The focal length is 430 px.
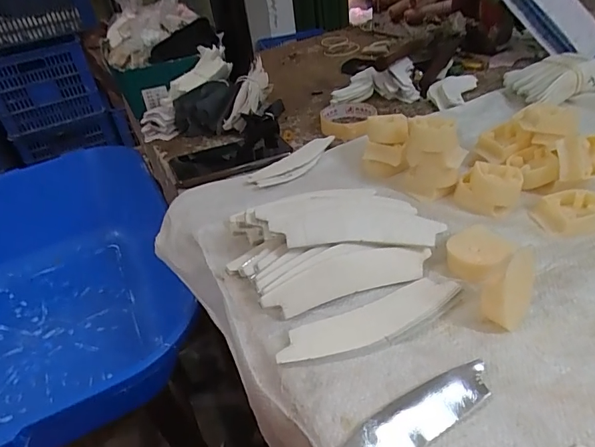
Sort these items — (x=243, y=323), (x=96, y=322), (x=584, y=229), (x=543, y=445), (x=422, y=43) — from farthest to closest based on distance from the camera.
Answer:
(x=422, y=43) > (x=96, y=322) > (x=584, y=229) > (x=243, y=323) > (x=543, y=445)

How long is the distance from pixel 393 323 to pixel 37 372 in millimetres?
599

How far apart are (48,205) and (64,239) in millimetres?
74

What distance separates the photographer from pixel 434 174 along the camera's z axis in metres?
0.483

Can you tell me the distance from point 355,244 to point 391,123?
0.744ft

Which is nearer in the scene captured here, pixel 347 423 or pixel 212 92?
pixel 347 423

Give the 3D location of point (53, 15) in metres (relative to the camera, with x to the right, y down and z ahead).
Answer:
(-0.924, -0.787, 1.637)

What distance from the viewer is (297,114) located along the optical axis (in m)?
0.759

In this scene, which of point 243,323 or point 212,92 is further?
point 212,92

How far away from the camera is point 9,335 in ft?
2.402

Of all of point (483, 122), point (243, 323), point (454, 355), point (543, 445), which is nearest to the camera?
point (543, 445)

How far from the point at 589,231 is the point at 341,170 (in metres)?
0.278

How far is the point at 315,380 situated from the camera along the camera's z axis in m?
0.322

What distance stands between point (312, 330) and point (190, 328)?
93.2cm

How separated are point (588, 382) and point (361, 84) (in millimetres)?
606

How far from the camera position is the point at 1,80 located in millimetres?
1613

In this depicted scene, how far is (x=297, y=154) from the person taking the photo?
58.9cm

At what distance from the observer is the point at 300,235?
386mm

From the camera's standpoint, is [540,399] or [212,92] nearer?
[540,399]

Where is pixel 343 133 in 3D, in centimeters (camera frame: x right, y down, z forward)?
(6.7, -13.1, 63.1)

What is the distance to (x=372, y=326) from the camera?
34.2cm

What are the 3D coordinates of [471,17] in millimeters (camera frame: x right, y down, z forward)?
(357, -422, 887)

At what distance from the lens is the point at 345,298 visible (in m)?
0.377
